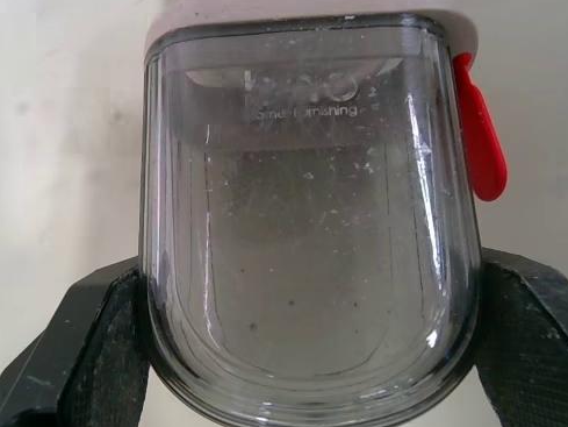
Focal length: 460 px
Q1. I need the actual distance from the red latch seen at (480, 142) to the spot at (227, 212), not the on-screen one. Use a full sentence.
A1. Going straight from the red latch seen at (480, 142) to the spot at (227, 212) covers 2.2 inches.

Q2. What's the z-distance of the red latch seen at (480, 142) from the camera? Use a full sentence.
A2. The z-distance from the camera to the red latch seen at (480, 142) is 3.9 inches.

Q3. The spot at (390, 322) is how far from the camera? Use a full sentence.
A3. Measured from the camera, the spot at (390, 322) is 3.2 inches away.

